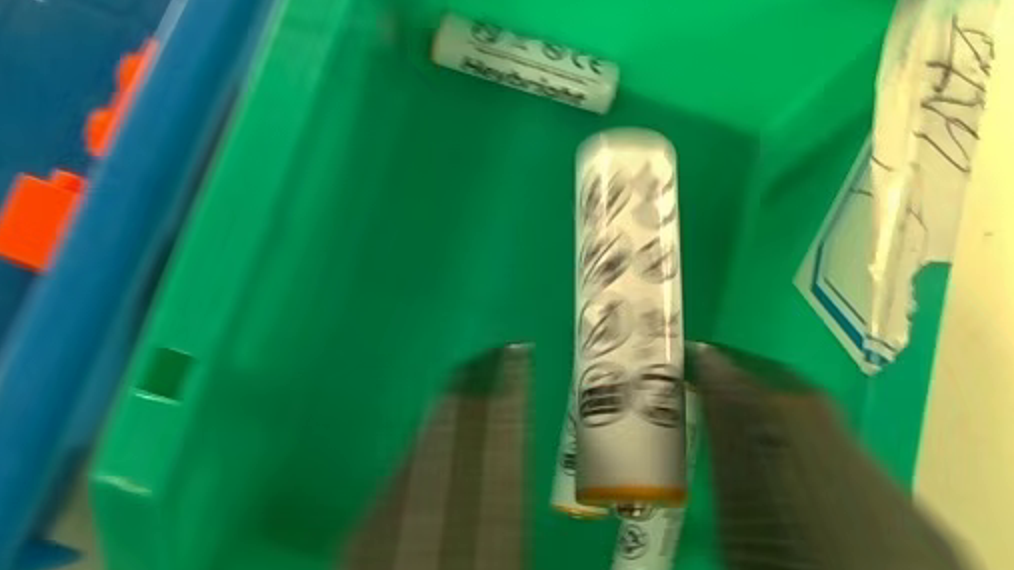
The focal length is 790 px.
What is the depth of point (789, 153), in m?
0.203
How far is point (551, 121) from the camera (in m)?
0.219
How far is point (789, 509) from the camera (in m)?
0.065
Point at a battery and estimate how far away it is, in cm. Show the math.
Location: (631, 405)
Endpoints: (576, 318), (680, 316)
Apparent size = sqrt((680 - 576)**2 + (318 - 316)**2) = 104 px
Real size ~ 1.4 cm
Depth = focal length * real size / apparent size = 790 * 1.4 / 104 = 10.6 cm
